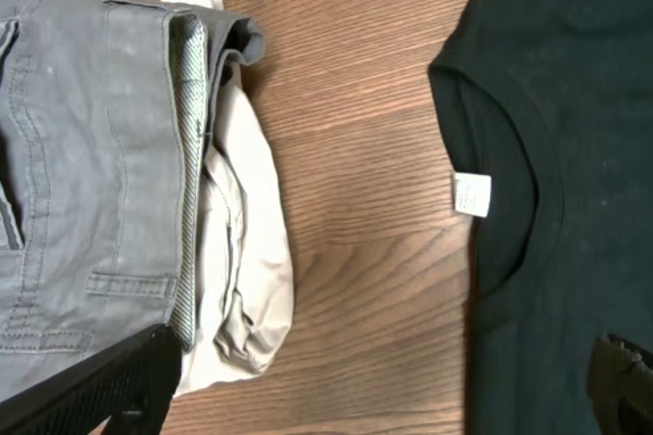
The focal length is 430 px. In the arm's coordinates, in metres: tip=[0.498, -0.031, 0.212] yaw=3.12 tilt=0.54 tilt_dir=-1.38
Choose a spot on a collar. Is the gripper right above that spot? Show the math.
Collar: at (493, 157)
Going straight down, the gripper lands at: (423, 265)
Error right in the picture ≈ 0.048 m
Error up in the picture ≈ 0.076 m
Picture right, in the arm's axes = (cos(yaw), sin(yaw)) = (cos(3.12), sin(3.12)) = (-1.000, 0.022)
Picture up, in the arm's axes = (-sin(yaw), cos(yaw)) = (-0.022, -1.000)
Move = error right × picture right + error up × picture up = 0.048 × (-1.000, 0.022) + 0.076 × (-0.022, -1.000) = (-0.050, -0.075) m
Target = tip + move = (0.498, -0.031) + (-0.050, -0.075) = (0.448, -0.106) m
Length of the move = √((-0.050)² + (-0.075)²) = 0.090 m
Lined up (within 0.02 m)? 0.090 ≥ 0.02, so no
